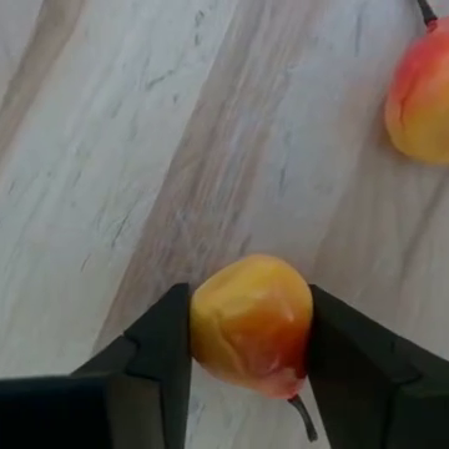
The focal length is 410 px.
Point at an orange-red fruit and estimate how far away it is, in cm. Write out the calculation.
Pixel: (252, 301)
Endpoints: (243, 385), (257, 256)
Apparent size = √((257 − 243)² + (385 − 256)²) = 130 px
True size ≈ 2.9 cm
Depth = focal length × true size / apparent size = 410 × 2.9 / 130 = 9.1 cm
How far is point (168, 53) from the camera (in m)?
0.11
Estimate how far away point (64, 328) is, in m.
0.11
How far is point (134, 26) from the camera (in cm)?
10.7
